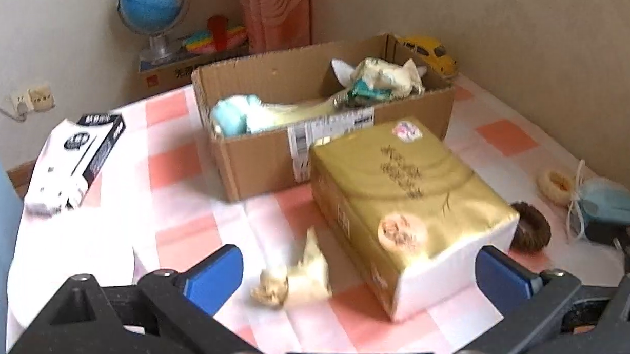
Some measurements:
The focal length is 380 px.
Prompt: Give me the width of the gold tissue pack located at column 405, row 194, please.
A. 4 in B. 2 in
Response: A

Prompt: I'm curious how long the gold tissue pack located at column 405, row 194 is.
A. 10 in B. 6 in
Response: B

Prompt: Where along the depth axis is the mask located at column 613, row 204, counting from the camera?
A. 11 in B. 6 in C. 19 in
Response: A

